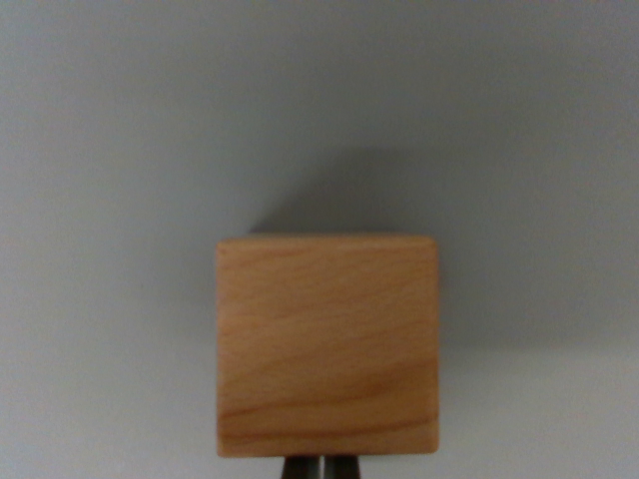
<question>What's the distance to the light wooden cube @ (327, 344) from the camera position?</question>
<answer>About 11.7 cm from the camera.</answer>
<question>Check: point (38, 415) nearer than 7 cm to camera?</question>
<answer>no</answer>
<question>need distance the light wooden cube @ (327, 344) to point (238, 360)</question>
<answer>Roughly 1.7 cm.</answer>
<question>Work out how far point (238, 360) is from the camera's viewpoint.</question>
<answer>Looks like 11.7 cm.</answer>
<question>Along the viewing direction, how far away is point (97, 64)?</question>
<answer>Somewhere near 15.4 cm.</answer>
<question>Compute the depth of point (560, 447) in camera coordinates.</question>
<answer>I'd estimate 16.2 cm.</answer>
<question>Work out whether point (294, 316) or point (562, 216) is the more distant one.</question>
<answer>That's point (562, 216).</answer>
